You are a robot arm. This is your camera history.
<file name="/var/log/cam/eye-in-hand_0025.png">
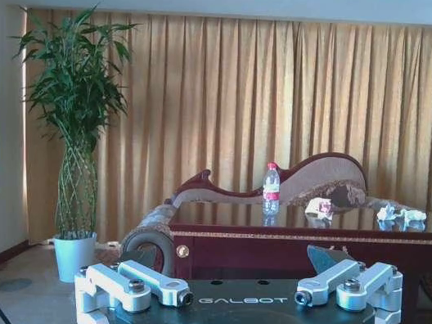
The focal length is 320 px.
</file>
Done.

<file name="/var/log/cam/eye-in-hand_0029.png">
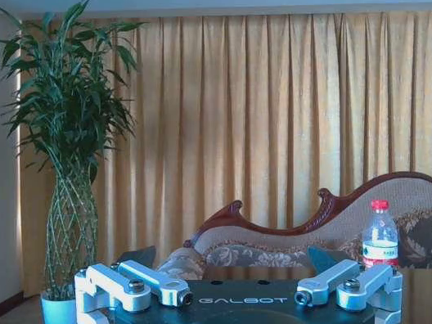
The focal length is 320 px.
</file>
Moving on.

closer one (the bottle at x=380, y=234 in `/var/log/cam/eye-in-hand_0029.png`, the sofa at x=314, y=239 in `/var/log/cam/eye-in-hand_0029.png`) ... the bottle
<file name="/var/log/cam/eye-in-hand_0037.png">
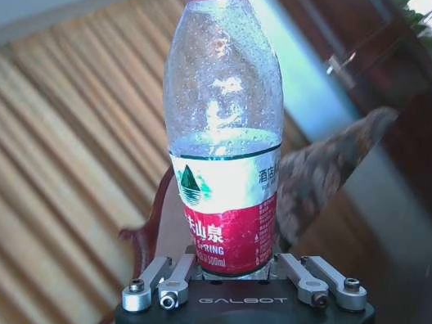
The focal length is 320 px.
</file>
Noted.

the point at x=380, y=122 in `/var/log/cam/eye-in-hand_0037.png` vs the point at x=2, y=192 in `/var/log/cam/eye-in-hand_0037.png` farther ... the point at x=2, y=192 in `/var/log/cam/eye-in-hand_0037.png`
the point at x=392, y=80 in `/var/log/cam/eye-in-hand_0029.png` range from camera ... 2.60 m
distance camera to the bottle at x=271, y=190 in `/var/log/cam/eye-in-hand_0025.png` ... 1.28 m
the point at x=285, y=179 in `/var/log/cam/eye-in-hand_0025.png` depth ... 2.65 m
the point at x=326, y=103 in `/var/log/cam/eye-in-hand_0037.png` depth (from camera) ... 2.19 m
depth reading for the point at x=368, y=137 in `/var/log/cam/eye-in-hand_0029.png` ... 2.59 m
